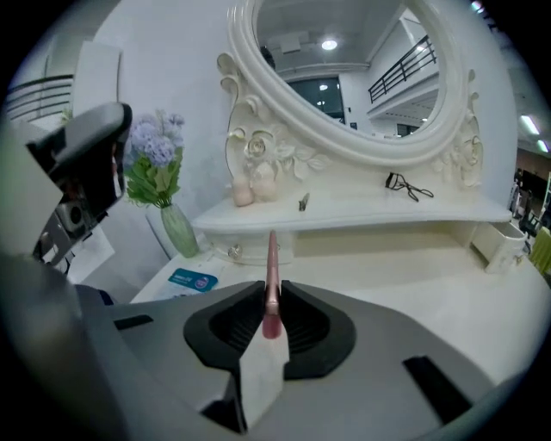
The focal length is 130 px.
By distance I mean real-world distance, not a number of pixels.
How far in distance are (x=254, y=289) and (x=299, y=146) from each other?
0.242m

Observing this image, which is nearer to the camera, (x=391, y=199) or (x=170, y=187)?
(x=391, y=199)

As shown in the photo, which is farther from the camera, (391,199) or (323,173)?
(323,173)

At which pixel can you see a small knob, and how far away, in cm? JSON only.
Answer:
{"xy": [234, 252], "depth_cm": 20.2}

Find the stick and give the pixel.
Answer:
[273,268]

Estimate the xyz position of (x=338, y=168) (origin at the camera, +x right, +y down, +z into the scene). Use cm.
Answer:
(11.7, -9.5, 22.6)

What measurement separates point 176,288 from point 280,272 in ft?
0.613

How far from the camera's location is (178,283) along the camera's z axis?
187mm

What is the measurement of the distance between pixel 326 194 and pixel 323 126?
0.122 meters

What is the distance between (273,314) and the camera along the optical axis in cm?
8.9

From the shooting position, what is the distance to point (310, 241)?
10.12 inches

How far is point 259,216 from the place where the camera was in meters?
0.194

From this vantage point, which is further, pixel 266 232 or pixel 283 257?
pixel 283 257

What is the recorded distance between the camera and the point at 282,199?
0.237m

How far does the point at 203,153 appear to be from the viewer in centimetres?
31.1

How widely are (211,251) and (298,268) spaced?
194 mm

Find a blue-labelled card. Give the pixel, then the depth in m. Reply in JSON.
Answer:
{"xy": [191, 280], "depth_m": 0.194}

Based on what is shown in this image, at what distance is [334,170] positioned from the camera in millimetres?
230

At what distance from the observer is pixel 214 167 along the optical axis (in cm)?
32.4

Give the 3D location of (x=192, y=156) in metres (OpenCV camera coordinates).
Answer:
(-0.249, -0.182, 0.322)
